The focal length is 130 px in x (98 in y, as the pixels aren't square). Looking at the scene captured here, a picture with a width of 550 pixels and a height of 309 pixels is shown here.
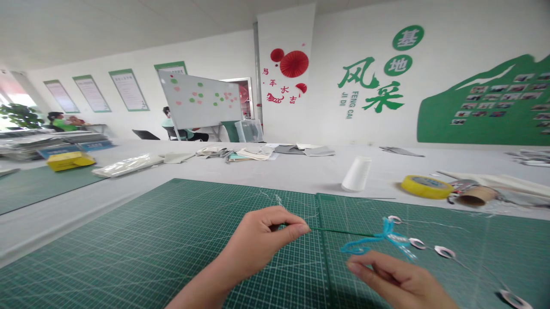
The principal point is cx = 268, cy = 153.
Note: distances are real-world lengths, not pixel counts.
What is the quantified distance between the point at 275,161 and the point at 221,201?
1.380 feet

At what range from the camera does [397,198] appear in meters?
0.442

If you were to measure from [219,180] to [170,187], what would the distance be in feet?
0.666

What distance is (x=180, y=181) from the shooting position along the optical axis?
0.603 m

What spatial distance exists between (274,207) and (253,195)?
0.899 feet

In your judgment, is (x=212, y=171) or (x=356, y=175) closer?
(x=356, y=175)

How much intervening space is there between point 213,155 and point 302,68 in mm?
2447

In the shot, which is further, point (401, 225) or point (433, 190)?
point (433, 190)

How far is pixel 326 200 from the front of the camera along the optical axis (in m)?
0.434

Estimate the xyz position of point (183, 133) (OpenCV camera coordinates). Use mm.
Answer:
(-2100, -654, 3302)

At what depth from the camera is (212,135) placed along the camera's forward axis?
172.67 inches

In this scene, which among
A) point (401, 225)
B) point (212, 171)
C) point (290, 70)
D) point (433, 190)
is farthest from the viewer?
point (290, 70)

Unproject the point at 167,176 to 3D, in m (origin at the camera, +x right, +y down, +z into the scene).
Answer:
(-0.502, 0.151, 0.665)

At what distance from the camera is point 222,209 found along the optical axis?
405 millimetres

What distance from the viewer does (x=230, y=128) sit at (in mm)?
2650

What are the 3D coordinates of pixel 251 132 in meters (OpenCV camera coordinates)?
(-0.339, -0.580, 2.756)

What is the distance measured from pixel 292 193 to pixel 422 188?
0.448 meters

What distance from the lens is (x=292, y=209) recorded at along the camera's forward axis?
39.6 cm

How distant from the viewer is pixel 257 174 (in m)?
0.630

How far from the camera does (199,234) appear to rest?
0.325m

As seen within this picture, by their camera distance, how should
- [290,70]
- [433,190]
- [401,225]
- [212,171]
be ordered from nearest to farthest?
[401,225] → [433,190] → [212,171] → [290,70]

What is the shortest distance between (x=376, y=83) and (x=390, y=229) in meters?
3.403

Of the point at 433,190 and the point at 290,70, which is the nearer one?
the point at 433,190
